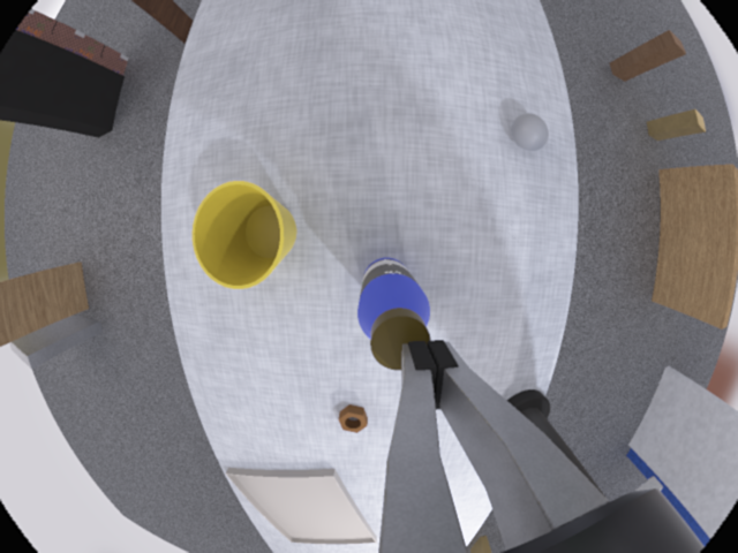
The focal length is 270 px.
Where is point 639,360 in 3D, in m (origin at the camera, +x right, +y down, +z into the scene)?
(1.748, 0.541, 1.037)

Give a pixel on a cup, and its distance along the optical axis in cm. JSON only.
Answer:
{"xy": [241, 234], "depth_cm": 25.9}

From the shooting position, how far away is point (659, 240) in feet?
2.923

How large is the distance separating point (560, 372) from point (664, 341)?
1141mm

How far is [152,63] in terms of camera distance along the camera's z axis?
760mm

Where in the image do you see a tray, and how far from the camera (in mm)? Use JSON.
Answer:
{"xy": [305, 505], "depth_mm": 359}

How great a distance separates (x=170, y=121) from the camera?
0.242 meters

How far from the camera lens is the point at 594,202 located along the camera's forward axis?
2.881ft

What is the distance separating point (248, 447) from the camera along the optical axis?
0.333 metres

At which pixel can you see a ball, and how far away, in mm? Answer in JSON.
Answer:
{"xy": [529, 131], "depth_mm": 207}

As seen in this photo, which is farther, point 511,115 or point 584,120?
point 584,120

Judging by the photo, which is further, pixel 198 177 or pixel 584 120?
pixel 584 120

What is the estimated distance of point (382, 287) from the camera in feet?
0.533

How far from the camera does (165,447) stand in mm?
1221

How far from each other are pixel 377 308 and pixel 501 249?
0.190 metres

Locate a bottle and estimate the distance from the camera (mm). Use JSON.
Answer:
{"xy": [396, 320], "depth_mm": 125}

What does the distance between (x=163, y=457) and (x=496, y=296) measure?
236.3 centimetres

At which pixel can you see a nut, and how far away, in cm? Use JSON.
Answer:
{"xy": [351, 423], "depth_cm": 30.7}

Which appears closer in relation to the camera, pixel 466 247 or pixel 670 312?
pixel 466 247

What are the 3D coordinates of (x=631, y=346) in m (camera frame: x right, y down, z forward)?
(1.571, 0.418, 1.016)

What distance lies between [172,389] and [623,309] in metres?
2.487

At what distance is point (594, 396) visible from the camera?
3.538 ft
